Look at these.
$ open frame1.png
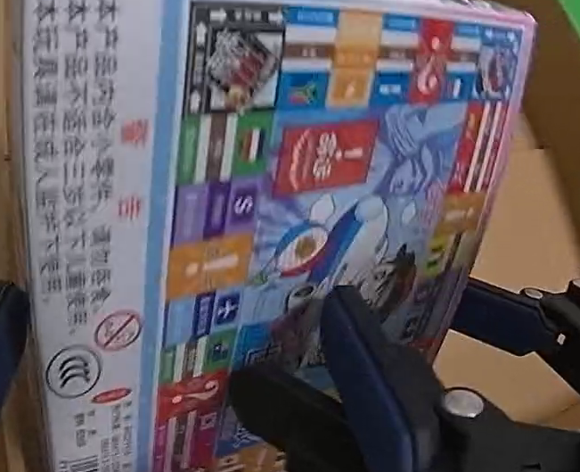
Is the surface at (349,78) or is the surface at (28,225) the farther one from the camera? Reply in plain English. Looks like the surface at (349,78).
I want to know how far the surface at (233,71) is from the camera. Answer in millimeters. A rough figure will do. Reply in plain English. It's roughly 103 millimetres from the lens.
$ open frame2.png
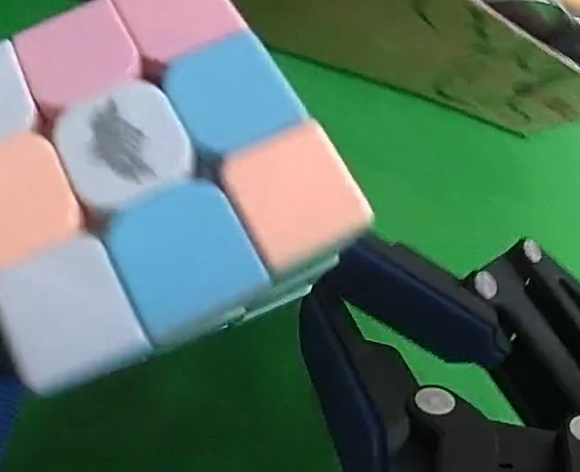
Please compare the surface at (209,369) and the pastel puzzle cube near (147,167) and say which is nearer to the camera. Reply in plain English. Pretty sure it's the pastel puzzle cube near (147,167).
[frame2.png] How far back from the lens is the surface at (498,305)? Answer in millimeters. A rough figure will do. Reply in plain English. Estimated at 126 millimetres.
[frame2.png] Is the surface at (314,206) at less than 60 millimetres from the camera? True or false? false
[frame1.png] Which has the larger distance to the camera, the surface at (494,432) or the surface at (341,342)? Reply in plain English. It would be the surface at (341,342).
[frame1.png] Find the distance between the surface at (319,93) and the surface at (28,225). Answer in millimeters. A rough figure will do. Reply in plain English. The distance is about 66 millimetres.
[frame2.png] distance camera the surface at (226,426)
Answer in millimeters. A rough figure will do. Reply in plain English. Somewhere near 160 millimetres.
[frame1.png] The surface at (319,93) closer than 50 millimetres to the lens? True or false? false
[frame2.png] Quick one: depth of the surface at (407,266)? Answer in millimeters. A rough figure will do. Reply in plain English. 127 millimetres from the camera.
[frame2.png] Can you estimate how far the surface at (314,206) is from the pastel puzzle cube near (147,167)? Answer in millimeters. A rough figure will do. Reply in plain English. Around 25 millimetres.
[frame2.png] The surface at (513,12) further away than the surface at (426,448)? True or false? true
